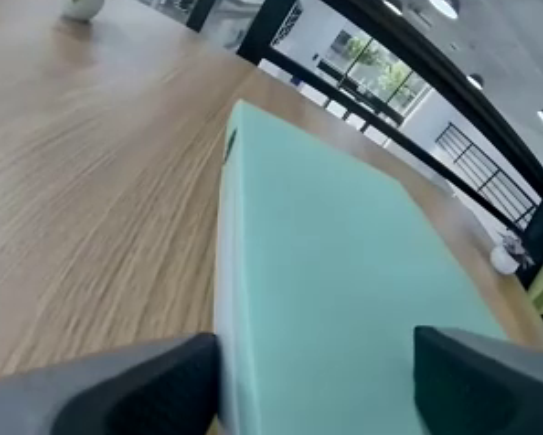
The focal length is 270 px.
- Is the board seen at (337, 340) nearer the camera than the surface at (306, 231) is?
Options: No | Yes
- Yes
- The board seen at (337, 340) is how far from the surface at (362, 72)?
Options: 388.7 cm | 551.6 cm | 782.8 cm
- 782.8 cm
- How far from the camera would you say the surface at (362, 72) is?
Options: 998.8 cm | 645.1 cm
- 645.1 cm
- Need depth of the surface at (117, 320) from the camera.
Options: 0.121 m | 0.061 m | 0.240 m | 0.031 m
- 0.121 m
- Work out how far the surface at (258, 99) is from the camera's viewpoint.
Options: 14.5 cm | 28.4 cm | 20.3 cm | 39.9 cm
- 39.9 cm
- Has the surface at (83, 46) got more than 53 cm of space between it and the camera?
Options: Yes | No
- No
